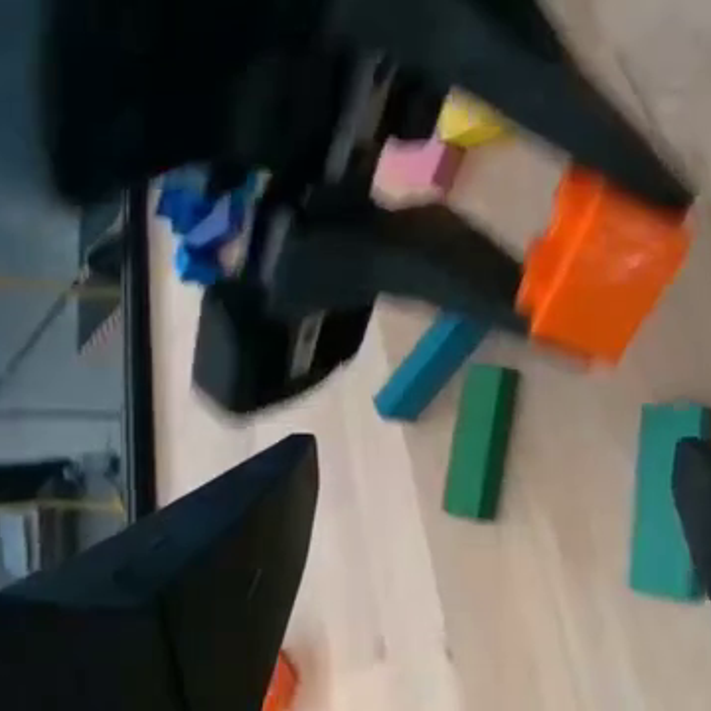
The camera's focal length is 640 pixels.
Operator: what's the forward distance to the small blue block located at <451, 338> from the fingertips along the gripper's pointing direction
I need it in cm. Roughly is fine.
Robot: ~21 cm
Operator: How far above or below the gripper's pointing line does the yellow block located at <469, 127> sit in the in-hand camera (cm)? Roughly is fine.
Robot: up: 6 cm
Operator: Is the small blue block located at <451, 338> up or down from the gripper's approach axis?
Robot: down
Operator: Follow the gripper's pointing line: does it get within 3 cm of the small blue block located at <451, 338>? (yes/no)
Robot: no
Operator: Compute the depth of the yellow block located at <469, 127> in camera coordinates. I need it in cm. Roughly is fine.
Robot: ~35 cm
